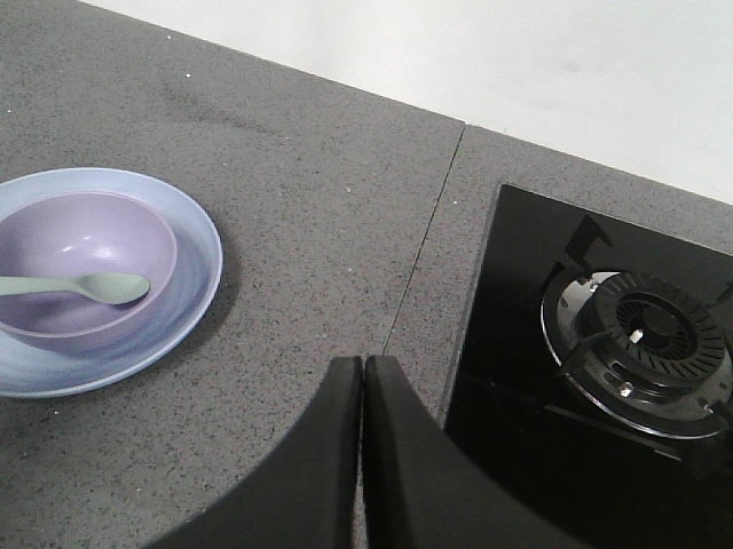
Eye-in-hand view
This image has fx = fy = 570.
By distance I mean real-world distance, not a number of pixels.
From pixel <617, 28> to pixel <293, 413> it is 48.1 cm.
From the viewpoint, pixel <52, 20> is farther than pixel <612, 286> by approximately 23.3 cm.
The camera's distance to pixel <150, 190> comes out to 50.0 cm.
